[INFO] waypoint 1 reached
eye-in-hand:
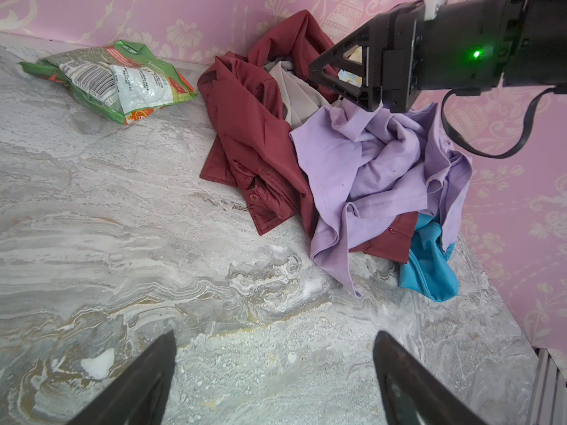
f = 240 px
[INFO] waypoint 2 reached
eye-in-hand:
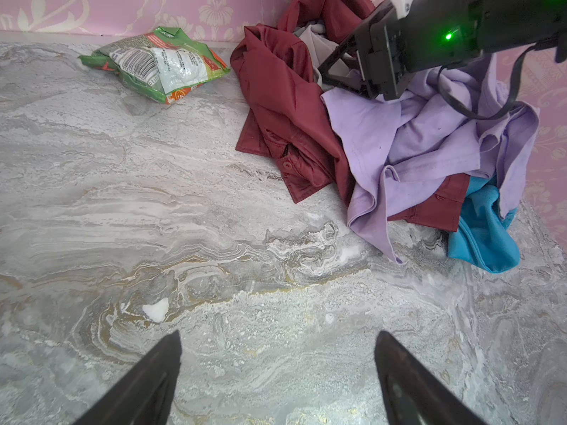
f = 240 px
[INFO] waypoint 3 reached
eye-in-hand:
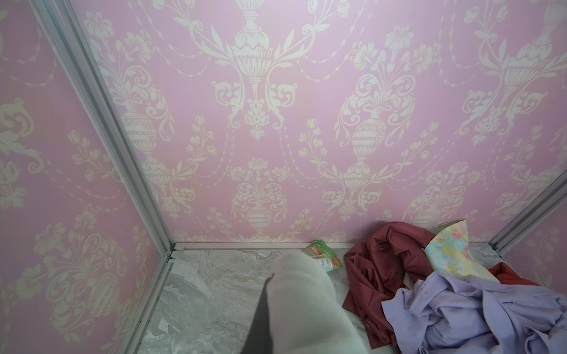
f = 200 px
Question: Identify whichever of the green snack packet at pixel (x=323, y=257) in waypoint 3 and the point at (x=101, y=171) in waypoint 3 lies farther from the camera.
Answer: green snack packet at pixel (x=323, y=257) in waypoint 3

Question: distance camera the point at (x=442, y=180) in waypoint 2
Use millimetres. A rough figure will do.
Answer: 339

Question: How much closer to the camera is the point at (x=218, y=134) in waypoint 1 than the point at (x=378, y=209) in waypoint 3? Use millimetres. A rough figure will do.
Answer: 338

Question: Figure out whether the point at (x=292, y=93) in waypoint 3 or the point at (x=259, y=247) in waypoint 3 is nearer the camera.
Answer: point at (x=292, y=93) in waypoint 3

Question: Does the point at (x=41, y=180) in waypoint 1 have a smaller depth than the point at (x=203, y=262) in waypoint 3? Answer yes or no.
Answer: Yes.

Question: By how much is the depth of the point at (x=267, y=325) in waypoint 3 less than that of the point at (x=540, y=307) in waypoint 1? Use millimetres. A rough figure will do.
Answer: 522

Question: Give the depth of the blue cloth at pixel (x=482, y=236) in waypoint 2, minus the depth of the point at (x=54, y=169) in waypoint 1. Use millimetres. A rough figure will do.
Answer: 150

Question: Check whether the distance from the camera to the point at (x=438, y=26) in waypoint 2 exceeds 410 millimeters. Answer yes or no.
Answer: No.

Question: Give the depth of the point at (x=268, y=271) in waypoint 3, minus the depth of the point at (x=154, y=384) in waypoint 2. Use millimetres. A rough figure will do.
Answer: 548

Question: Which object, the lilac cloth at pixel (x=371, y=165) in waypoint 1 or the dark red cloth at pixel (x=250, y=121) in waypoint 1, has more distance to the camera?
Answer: lilac cloth

